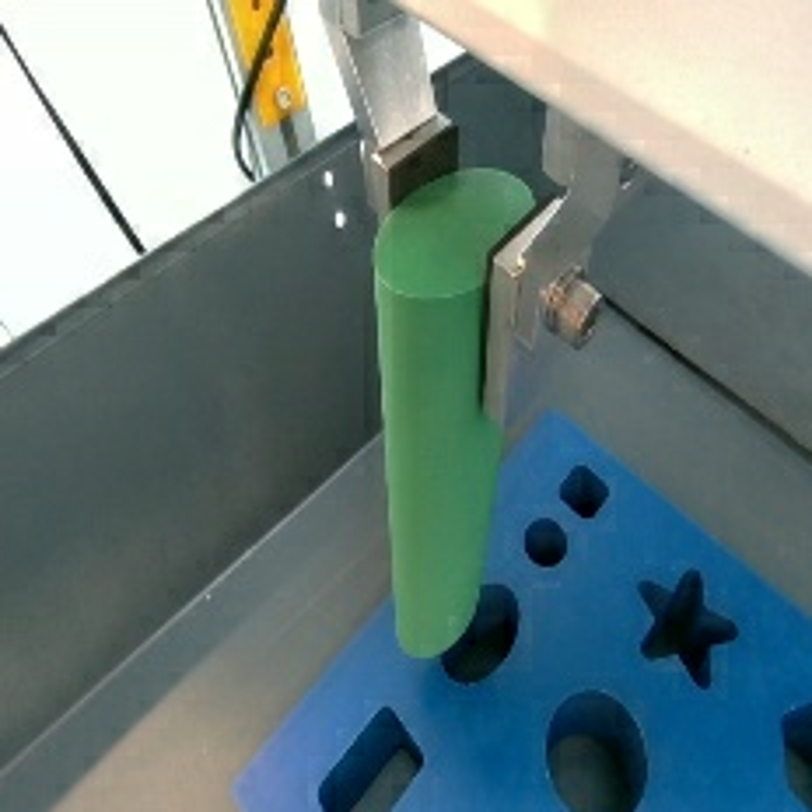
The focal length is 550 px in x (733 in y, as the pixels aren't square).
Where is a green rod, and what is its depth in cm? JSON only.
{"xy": [439, 421], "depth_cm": 14.3}
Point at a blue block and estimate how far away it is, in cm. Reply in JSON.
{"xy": [754, 649], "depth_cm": 25.0}
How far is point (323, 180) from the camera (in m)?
0.323
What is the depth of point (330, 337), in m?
0.355
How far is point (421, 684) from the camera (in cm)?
25.8
